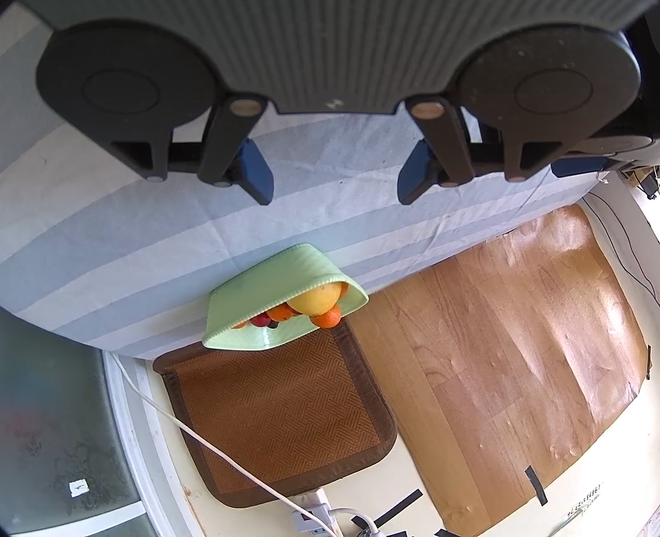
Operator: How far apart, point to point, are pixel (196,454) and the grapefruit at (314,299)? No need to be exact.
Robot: 17 in.
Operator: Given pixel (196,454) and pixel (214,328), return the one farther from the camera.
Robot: Pixel (196,454).
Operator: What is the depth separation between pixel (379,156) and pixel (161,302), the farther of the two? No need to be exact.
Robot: 2 in.
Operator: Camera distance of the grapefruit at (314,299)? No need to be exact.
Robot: 12 in.
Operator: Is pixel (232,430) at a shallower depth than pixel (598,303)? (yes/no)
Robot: Yes.
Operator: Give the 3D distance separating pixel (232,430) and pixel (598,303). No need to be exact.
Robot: 36 in.
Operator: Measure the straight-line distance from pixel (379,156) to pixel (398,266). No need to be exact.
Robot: 12 in.
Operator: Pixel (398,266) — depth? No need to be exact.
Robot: 21 in.
